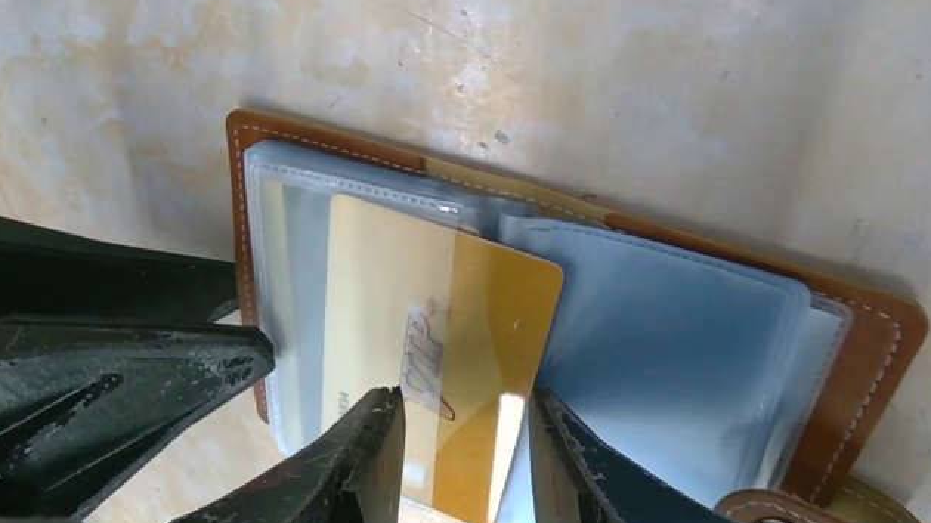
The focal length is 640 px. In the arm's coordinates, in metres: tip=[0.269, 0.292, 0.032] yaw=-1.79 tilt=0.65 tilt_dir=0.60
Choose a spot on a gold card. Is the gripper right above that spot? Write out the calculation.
Gold card: pixel (444, 352)
Where the gripper would land: (470, 391)
Error right in the picture: about -0.007 m
Error up in the picture: about 0.009 m
Picture right, in the arm's axes = (cos(yaw), sin(yaw)) = (cos(-1.79), sin(-1.79)) = (-0.217, -0.976)
Picture up, in the arm's axes = (-sin(yaw), cos(yaw)) = (0.976, -0.217)
Move = error right * picture right + error up * picture up = -0.007 * (-0.217, -0.976) + 0.009 * (0.976, -0.217) = (0.010, 0.005) m
Goal = tip + move = (0.269, 0.292) + (0.010, 0.005) = (0.279, 0.297) m
Distance to move = sqrt(0.010^2 + 0.005^2) = 0.011 m
Lined up (within 0.02 m)? 0.011 < 0.02, so yes
